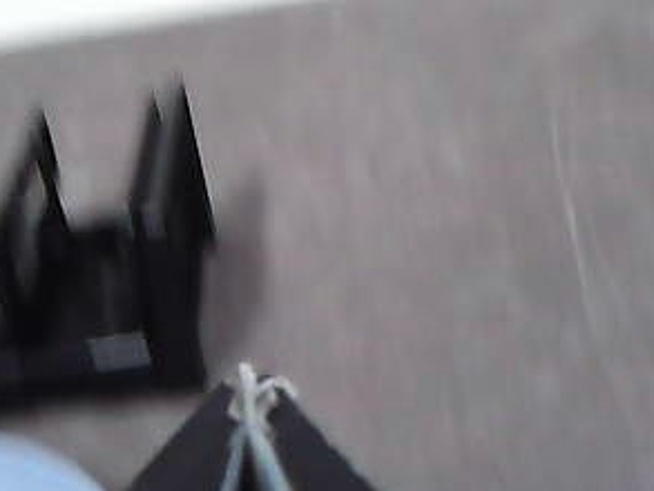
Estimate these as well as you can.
The surface at column 146, row 27 and the surface at column 179, row 161 are 14 in apart.
The surface at column 608, row 36 and the surface at column 260, row 152 are 9 in apart.
The surface at column 639, row 387 and the surface at column 456, row 210 are 5 in apart.
The surface at column 608, row 36 has a depth from the camera of 24 in.
Comparing how far the surface at column 456, row 210 and the surface at column 260, row 152 are from the camera, the farther is the surface at column 260, row 152.
As far as I can tell, the surface at column 179, row 161 is 16 in from the camera.
The distance from the camera to the surface at column 146, row 27 comes out to 30 in.
The picture puts the surface at column 639, row 387 at a depth of 14 in.
